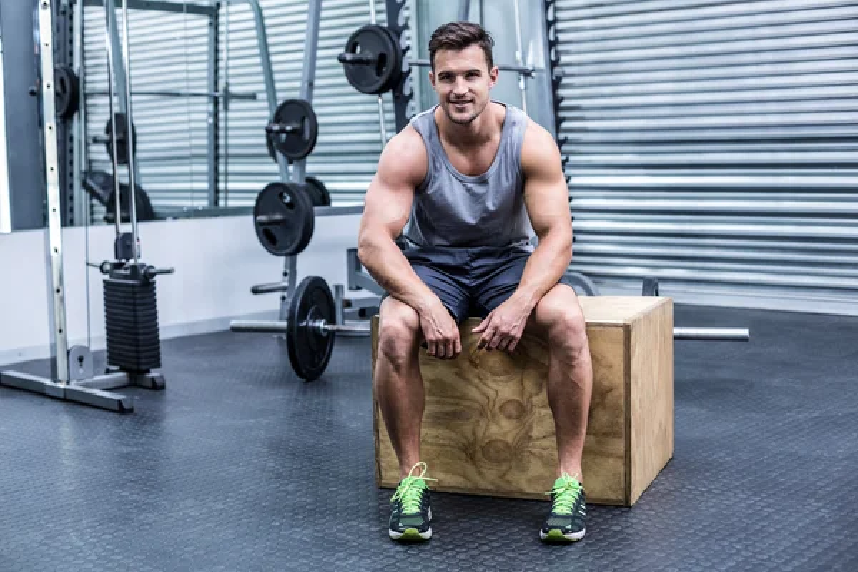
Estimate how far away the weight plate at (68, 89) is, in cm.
473.4
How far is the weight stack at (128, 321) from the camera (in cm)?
398.0
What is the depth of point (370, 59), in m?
4.68
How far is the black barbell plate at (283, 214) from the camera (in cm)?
471.1
